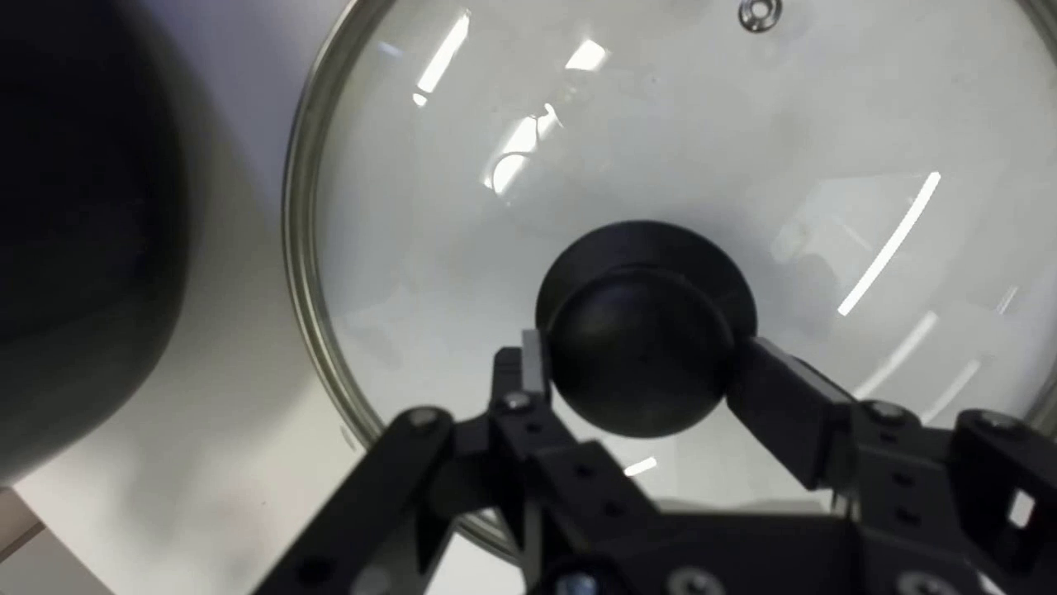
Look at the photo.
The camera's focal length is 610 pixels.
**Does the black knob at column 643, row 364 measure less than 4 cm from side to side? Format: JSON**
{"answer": false}

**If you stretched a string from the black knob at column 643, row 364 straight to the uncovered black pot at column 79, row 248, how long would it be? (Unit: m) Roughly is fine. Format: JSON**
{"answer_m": 0.16}

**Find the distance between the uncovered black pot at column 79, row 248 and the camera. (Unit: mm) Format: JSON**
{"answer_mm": 167}

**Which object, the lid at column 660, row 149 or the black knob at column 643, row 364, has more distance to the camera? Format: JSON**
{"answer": "lid"}

